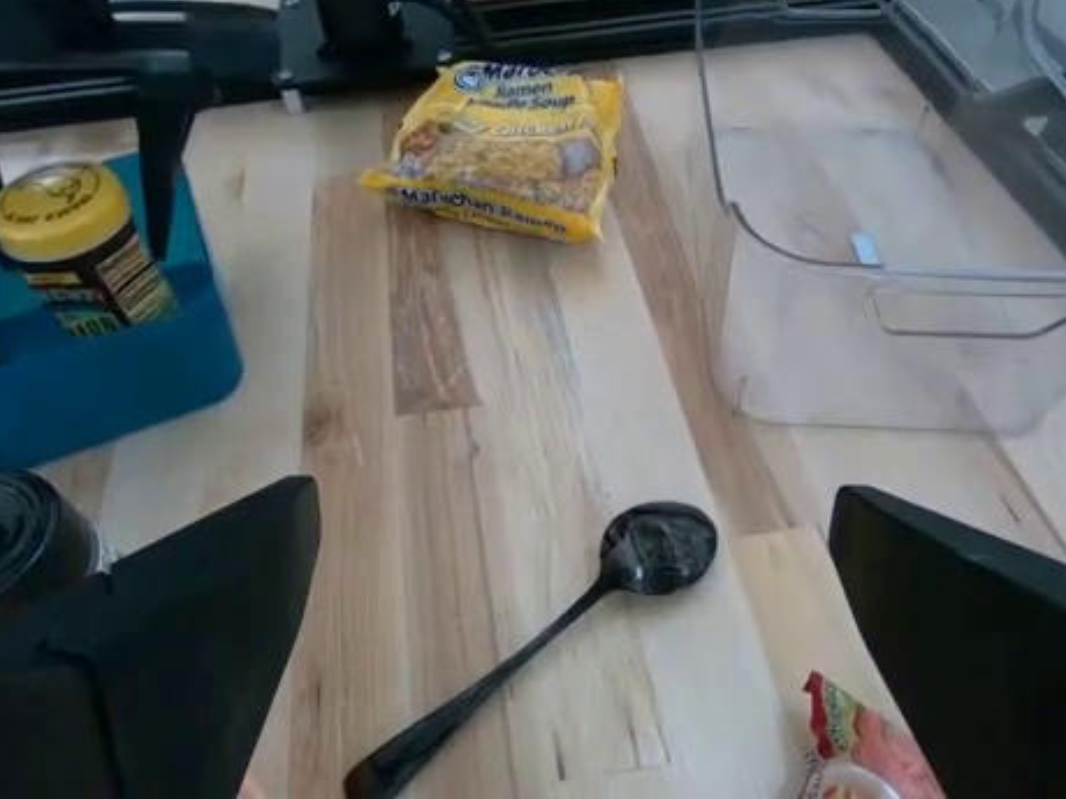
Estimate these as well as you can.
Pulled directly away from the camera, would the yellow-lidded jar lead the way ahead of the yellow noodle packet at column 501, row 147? no
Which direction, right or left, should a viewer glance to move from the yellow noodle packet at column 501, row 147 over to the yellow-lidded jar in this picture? left
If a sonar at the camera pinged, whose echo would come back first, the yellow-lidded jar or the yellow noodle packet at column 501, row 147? the yellow-lidded jar
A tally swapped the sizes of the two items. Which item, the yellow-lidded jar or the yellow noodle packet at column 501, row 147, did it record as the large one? the yellow-lidded jar
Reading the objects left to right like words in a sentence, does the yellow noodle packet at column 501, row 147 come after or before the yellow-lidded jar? after
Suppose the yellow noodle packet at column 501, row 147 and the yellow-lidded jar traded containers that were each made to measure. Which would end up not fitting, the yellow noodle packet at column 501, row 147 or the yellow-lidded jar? the yellow noodle packet
